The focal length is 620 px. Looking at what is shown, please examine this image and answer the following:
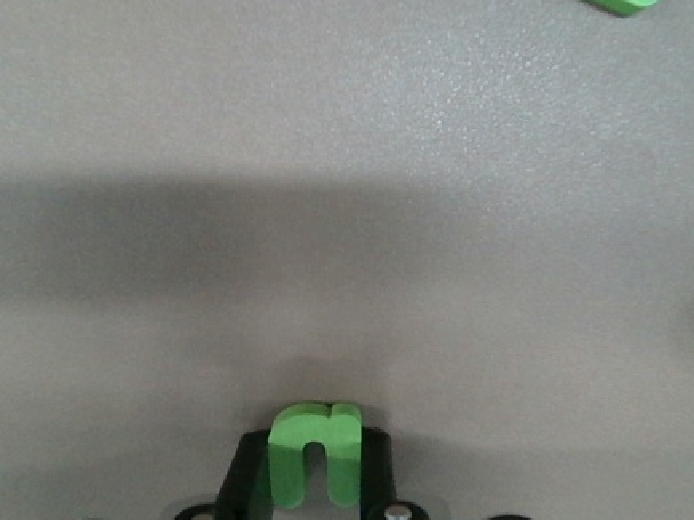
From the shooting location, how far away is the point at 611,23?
0.14m

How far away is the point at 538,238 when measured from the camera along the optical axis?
0.493ft

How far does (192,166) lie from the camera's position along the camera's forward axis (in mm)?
147

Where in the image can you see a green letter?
(343, 449)

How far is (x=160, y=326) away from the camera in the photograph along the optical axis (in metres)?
0.15

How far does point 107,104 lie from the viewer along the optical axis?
0.14 meters

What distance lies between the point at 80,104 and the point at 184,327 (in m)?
0.06

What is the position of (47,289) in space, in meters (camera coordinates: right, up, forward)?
(-0.073, -0.007, 0.151)

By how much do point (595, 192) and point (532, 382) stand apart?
0.05 metres

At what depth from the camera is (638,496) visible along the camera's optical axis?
16.0 centimetres

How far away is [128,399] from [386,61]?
0.343 feet

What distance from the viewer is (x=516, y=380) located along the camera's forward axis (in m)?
0.15

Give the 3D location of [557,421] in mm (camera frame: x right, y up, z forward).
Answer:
(54, -41, 157)

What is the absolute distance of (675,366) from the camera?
15.5 centimetres

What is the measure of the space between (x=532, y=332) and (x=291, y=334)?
0.06 m
